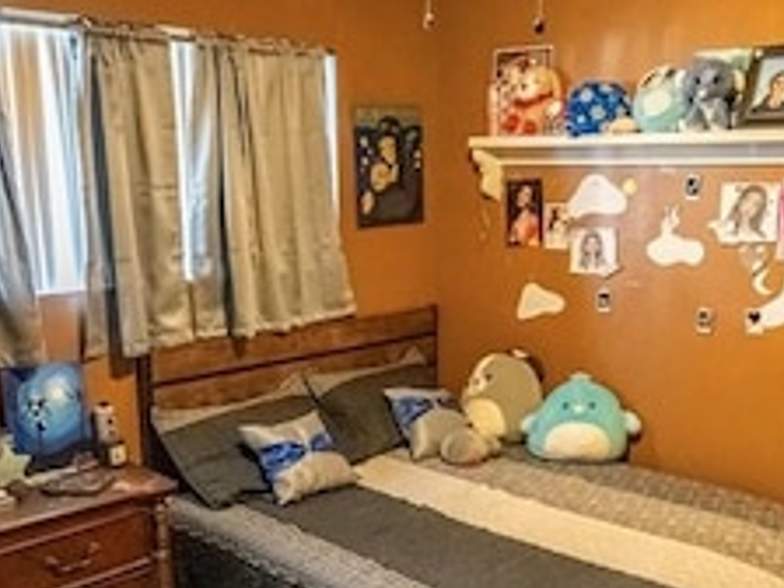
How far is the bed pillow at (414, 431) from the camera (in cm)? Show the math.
Edge pixels: (400, 386), (438, 457)
Real size ≈ 30.1 cm
Size in pixels = √((438 - 400)² + (457 - 386)²) = 81 px
Focal length ≈ 920 px
Distance from the camera = focal length × real size / size in pixels = 920 × 30.1 / 81 = 341.9 cm
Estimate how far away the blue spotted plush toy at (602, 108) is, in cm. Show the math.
Edge pixels: (563, 108), (632, 108)
Real size ≈ 24.2 cm
Size in pixels = 632 - 563 = 69 px
Distance from the camera = focal length × real size / size in pixels = 920 × 24.2 / 69 = 322.7 cm
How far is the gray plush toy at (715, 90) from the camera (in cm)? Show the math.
Edge pixels: (715, 51), (715, 130)
Real size ≈ 25.1 cm
Size in pixels = 130 - 51 = 79 px
Distance from the camera = focal length × real size / size in pixels = 920 × 25.1 / 79 = 292.3 cm
